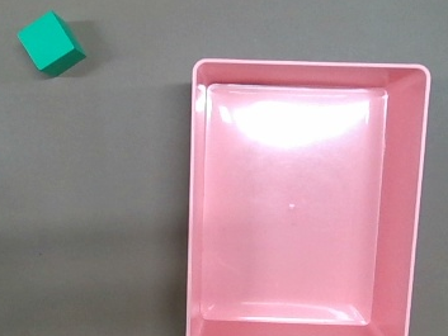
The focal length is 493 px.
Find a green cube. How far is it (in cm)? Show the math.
Pixel: (51, 42)
Edges: (29, 58), (71, 32)
Size in the image = √((71 − 29)² + (58 − 32)²) = 49 px
Actual size ≈ 5.6 cm
Depth = focal length × actual size / size in the image = 493 × 5.6 / 49 = 56.3 cm
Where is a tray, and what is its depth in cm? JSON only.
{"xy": [416, 218], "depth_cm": 51.9}
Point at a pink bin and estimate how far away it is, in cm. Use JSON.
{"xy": [304, 212], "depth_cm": 61.7}
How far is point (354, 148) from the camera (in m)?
0.603
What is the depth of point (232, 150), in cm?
61.0
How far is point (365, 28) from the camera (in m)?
0.581
